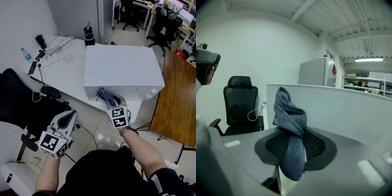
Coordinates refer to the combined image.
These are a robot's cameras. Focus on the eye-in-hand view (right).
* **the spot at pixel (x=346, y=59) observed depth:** 201.8 cm
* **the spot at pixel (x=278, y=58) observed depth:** 91.4 cm
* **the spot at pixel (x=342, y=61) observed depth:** 219.6 cm
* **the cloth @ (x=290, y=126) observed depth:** 8.0 cm
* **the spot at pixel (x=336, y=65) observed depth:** 147.6 cm
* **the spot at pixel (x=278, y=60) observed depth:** 92.0 cm
